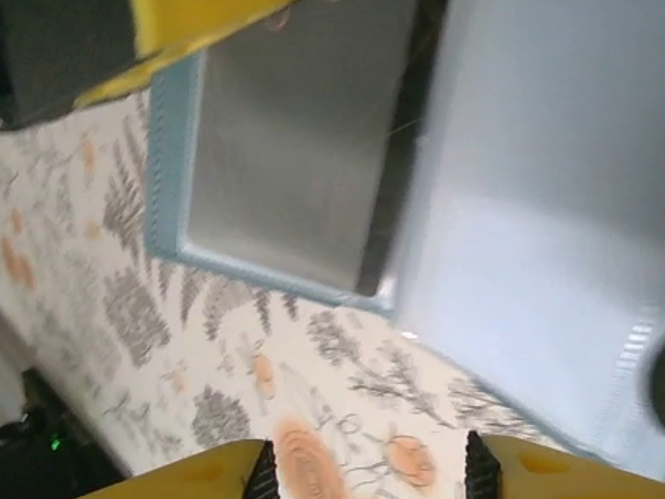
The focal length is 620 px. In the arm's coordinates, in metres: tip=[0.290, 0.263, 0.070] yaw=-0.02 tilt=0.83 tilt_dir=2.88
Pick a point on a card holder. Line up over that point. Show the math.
Card holder: pixel (628, 169)
Spot straight below the gripper: (548, 356)
Gap right in the picture ≈ 0.014 m
Gap up in the picture ≈ 0.041 m
Picture right, in the arm's axes = (cos(yaw), sin(yaw)) = (cos(-0.02), sin(-0.02)) = (1.000, -0.020)
Picture up, in the arm's axes = (-sin(yaw), cos(yaw)) = (0.020, 1.000)
Move = gap right × picture right + gap up × picture up = 0.014 × (1.000, -0.020) + 0.041 × (0.020, 1.000) = (0.015, 0.041) m
Goal = tip + move = (0.290, 0.263) + (0.015, 0.041) = (0.305, 0.304) m
Length of the move = √(0.015² + 0.041²) = 0.044 m
Lined up before the move (within 0.02 m)? 0.044 ≥ 0.02, so no
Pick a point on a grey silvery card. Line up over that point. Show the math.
Grey silvery card: pixel (305, 121)
Spot straight below the gripper: (548, 356)
Gap right in the picture ≈ -0.059 m
Gap up in the picture ≈ 0.046 m
Picture right, in the arm's axes = (cos(yaw), sin(yaw)) = (cos(-0.02), sin(-0.02)) = (1.000, -0.020)
Picture up, in the arm's axes = (-sin(yaw), cos(yaw)) = (0.020, 1.000)
Move = gap right × picture right + gap up × picture up = -0.059 × (1.000, -0.020) + 0.046 × (0.020, 1.000) = (-0.058, 0.047) m
Goal = tip + move = (0.290, 0.263) + (-0.058, 0.047) = (0.232, 0.310) m
Length of the move = √((-0.058)² + 0.047²) = 0.075 m
Lined up before the move (within 0.02 m)? 0.075 ≥ 0.02, so no
